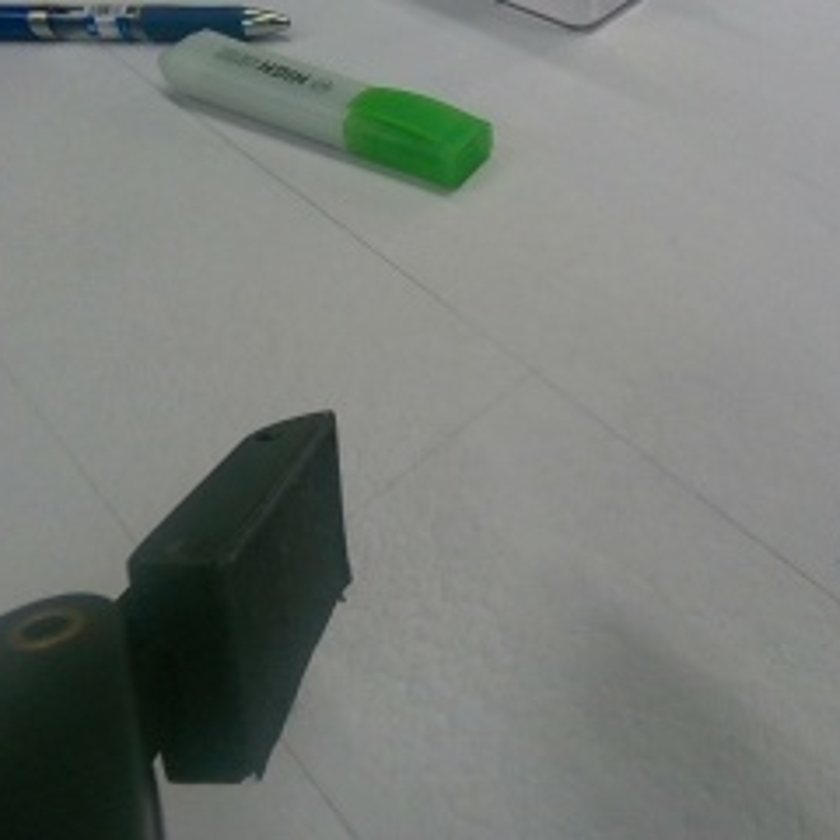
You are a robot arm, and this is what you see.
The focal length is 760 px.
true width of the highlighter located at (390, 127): 2.1 centimetres.
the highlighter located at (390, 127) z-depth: 22.5 centimetres.
